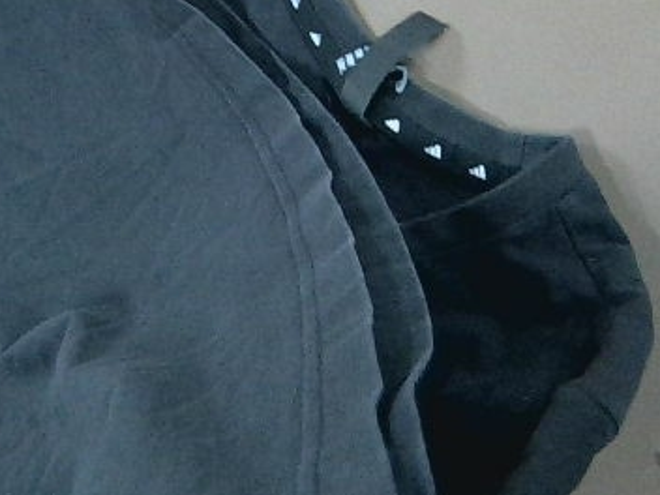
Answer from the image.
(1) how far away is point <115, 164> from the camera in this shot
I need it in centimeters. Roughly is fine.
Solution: Its depth is about 38 cm.
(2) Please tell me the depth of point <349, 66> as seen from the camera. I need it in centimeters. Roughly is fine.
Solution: It's roughly 35 cm from the lens.
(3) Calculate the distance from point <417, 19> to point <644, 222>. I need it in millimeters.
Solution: About 116 mm, straight-line.
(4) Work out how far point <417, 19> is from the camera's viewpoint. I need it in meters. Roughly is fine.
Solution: 0.34 m or so.
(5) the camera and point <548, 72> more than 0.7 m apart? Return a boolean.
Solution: false
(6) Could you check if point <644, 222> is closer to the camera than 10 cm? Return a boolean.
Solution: false
